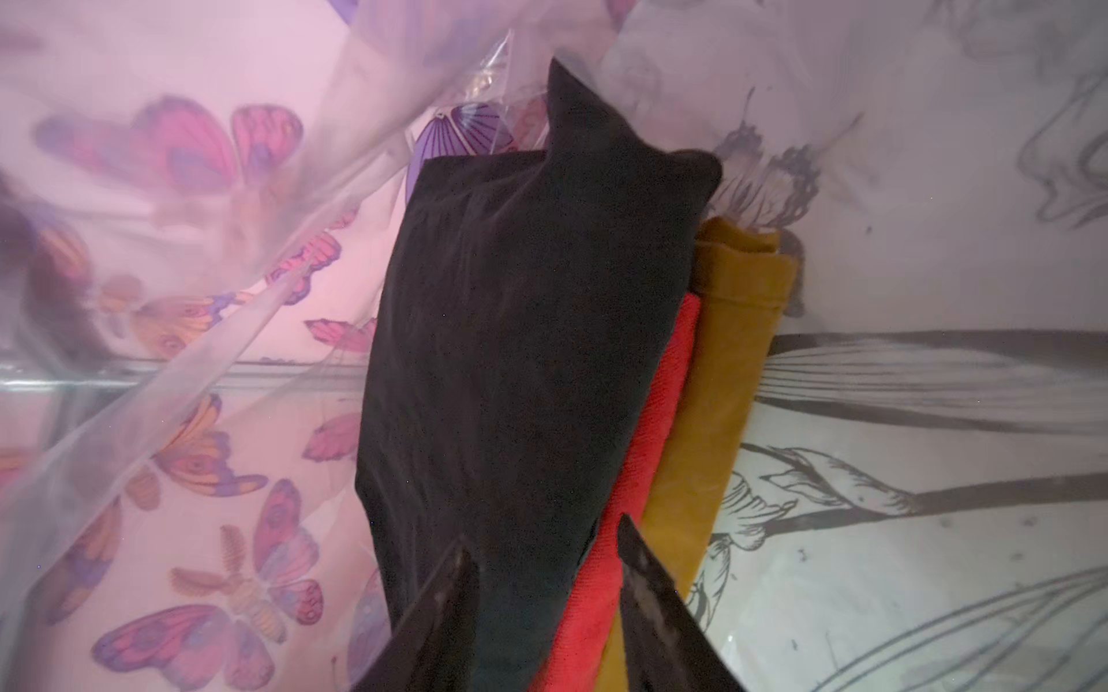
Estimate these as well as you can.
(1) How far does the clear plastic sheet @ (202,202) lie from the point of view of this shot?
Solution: 33.8 cm
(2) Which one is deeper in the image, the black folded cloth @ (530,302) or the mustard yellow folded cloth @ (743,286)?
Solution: The black folded cloth
